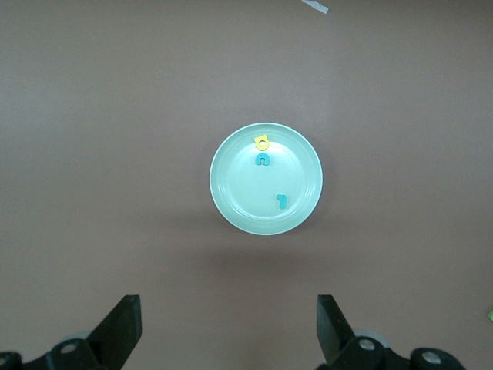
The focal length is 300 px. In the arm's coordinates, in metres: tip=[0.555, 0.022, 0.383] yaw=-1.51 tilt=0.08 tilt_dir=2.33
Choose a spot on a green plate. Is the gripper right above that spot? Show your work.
Green plate: pixel (266, 181)
Spot straight below the gripper: (256, 192)
Gap right in the picture: about 0.017 m
Gap up in the picture: about 0.020 m
Picture right, in the arm's axes = (cos(yaw), sin(yaw)) = (cos(-1.51), sin(-1.51)) = (0.061, -0.998)
Picture up, in the arm's axes = (-sin(yaw), cos(yaw)) = (0.998, 0.061)
Move = gap right * picture right + gap up * picture up = 0.017 * (0.061, -0.998) + 0.020 * (0.998, 0.061) = (0.021, -0.016) m
Goal = tip + move = (0.555, 0.022) + (0.021, -0.016) = (0.576, 0.006) m
Distance to move = sqrt(0.021^2 + (-0.016)^2) = 0.026 m
Lined up (within 0.02 m)? 0.026 >= 0.02, so no
